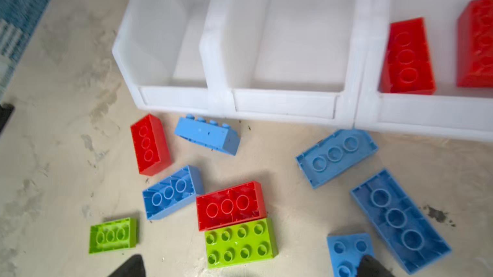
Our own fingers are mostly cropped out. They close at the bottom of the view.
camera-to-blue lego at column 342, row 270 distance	17 centimeters
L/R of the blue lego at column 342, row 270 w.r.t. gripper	right
